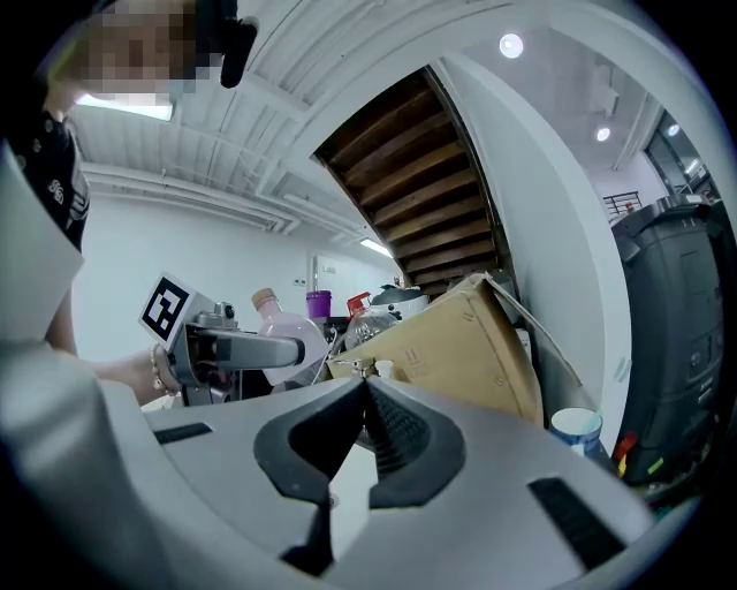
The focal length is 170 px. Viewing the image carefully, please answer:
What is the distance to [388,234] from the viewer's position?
2.15 meters

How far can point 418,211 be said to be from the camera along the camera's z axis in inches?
71.56

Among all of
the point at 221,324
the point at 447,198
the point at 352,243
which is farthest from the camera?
the point at 352,243

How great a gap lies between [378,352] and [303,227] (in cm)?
299.7

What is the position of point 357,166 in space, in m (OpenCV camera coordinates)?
(-0.111, -1.320, 1.592)

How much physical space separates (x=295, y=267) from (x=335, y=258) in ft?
2.85

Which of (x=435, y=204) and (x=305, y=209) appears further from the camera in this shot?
(x=305, y=209)

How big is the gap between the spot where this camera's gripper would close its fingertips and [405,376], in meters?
0.30

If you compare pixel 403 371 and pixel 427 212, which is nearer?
pixel 403 371

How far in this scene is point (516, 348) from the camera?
264 millimetres

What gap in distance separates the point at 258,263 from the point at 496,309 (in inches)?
105.85

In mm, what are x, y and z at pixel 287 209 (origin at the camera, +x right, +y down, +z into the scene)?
(-1170, -1202, 2245)

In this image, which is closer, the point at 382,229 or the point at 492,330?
the point at 492,330

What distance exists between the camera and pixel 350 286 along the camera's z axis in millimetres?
3418

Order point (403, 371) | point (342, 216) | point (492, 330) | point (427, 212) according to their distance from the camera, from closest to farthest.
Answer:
point (492, 330), point (403, 371), point (427, 212), point (342, 216)

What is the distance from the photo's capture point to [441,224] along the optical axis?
6.074 ft

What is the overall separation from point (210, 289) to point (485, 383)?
260.9cm

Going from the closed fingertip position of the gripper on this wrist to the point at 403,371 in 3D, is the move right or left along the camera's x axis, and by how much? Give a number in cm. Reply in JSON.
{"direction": "right", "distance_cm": 8.5}

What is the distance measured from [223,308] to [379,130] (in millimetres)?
1828

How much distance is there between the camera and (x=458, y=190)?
146.2 cm

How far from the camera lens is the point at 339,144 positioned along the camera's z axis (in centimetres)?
145.5

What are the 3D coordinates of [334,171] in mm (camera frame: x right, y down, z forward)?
(-358, -1290, 1616)

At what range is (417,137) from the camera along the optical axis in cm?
117.2

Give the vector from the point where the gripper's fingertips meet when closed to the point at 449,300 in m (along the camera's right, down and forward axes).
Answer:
(0.144, -0.039, 0.170)

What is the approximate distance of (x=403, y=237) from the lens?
2.10m

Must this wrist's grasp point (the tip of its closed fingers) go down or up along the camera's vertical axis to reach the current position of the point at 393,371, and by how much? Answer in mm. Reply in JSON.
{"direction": "down", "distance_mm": 118}

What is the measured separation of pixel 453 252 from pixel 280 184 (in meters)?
2.44
